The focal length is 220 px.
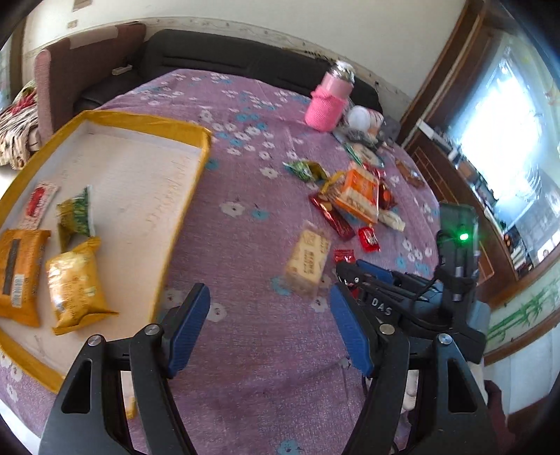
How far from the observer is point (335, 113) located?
43.3 cm

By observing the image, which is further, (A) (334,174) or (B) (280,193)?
(A) (334,174)

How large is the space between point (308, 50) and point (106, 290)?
179.2 centimetres

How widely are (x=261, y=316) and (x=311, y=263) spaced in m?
0.077

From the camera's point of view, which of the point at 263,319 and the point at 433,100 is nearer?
the point at 263,319

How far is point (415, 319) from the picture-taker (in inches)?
4.26

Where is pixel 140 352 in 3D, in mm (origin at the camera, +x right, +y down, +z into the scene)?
(-47, 45, 59)

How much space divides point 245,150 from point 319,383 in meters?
0.323

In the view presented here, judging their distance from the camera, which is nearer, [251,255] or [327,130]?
[251,255]

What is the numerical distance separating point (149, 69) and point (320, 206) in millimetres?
1588

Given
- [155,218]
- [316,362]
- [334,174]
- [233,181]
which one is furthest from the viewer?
[334,174]

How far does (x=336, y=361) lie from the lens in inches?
6.68

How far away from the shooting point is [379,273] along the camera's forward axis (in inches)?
8.38

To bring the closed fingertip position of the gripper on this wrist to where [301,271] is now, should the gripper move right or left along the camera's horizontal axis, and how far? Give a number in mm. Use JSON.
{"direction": "right", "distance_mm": 32}

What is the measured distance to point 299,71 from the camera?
117.5cm

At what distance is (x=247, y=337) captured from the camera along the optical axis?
164 millimetres

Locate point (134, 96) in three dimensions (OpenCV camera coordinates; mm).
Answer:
(-282, -278, 321)

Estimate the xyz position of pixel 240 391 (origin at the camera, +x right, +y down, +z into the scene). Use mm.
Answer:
(-22, 122, 129)

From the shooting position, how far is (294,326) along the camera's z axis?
18.3cm

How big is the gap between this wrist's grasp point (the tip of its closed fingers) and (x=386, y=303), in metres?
0.086

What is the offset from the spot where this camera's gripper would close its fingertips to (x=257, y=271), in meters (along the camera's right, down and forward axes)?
(-0.012, 0.006, 0.076)

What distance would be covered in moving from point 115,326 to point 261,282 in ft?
0.457

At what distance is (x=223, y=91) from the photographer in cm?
47.0

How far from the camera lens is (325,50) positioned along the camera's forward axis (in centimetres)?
117.2

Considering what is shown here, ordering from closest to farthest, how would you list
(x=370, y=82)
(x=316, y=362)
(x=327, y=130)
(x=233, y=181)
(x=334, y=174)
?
(x=316, y=362), (x=233, y=181), (x=334, y=174), (x=327, y=130), (x=370, y=82)

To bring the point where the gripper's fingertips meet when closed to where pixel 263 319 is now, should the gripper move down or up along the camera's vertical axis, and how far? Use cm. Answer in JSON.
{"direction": "down", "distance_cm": 4.4}

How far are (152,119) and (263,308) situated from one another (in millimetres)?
278
